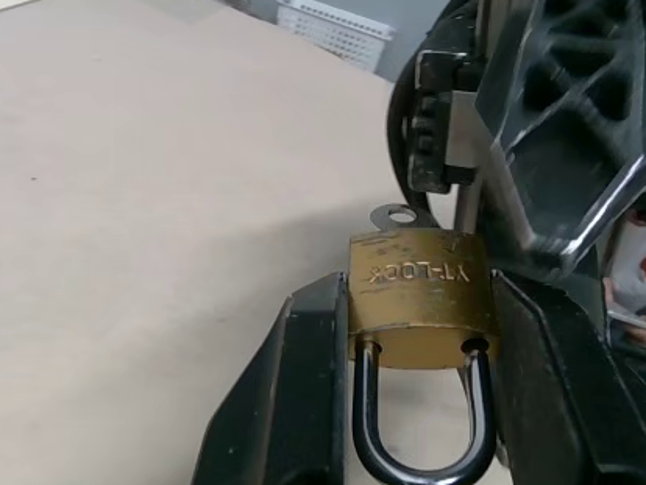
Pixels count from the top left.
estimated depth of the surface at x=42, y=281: 22.4 cm
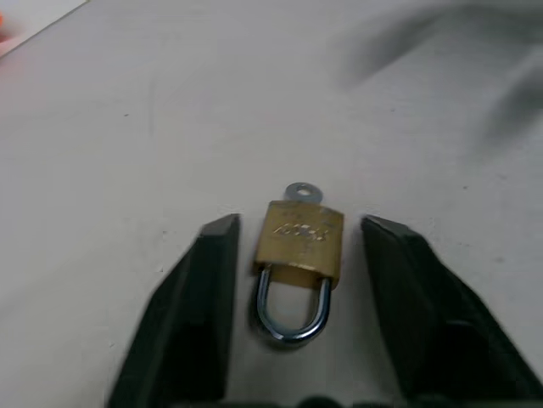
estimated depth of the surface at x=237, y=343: 8.6 cm
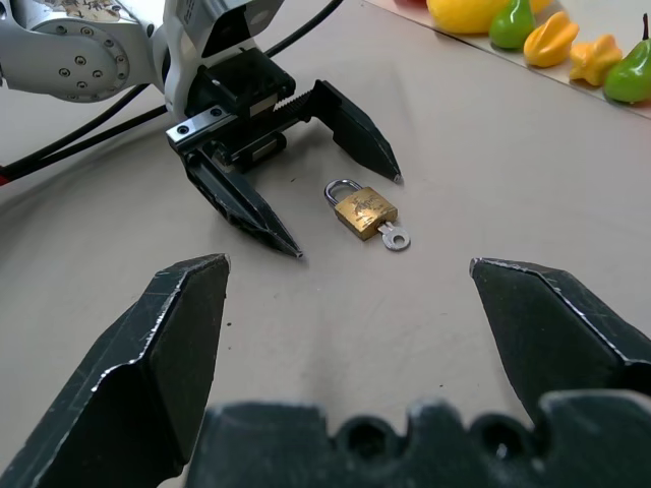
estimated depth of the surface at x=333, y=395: 15.5 cm
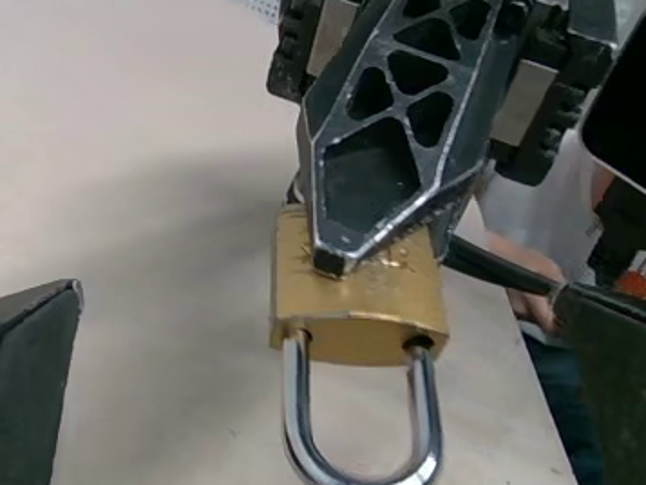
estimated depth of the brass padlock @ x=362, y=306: 9.8 cm
